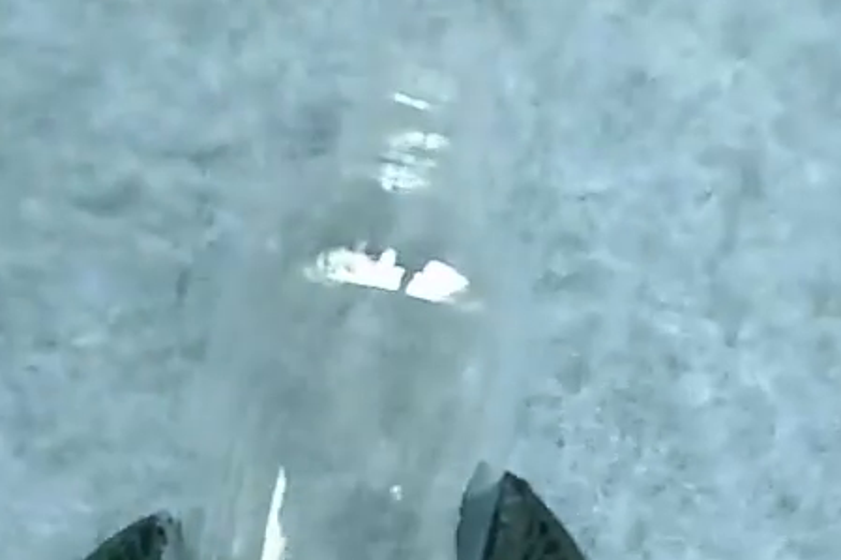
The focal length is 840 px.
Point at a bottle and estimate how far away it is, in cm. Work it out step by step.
Location: (343, 422)
Endpoints: (192, 427), (483, 452)
Apparent size = √((483 − 192)² + (452 − 427)²) = 292 px
Actual size ≈ 4.5 cm
Depth = focal length × actual size ÷ apparent size = 840 × 4.5 ÷ 292 = 12.9 cm
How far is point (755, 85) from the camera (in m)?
0.125
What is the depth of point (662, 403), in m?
0.132
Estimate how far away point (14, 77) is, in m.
0.118
